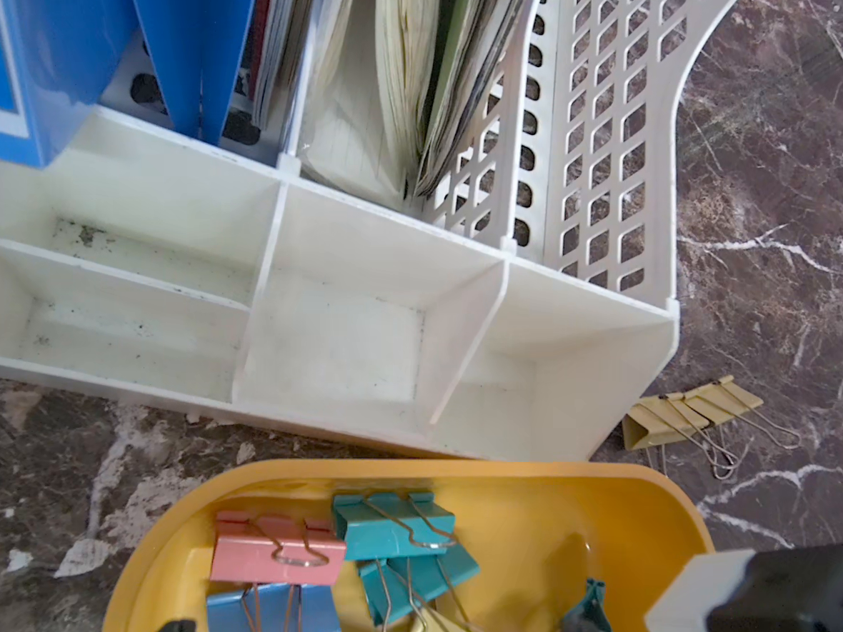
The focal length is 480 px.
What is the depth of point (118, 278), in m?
0.150
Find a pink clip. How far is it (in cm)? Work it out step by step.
Pixel: (266, 550)
Edges: (216, 544), (344, 557)
Apparent size = √((344 − 216)² + (557 − 544)²) = 129 px
True size ≈ 5.0 cm
Depth = focal length × true size ÷ apparent size = 480 × 5.0 ÷ 129 = 18.6 cm
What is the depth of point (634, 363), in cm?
20.7
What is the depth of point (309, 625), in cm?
19.0
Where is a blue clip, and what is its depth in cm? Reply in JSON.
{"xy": [386, 526], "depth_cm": 20.5}
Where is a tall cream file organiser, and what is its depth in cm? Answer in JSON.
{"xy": [352, 353], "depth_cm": 21.0}
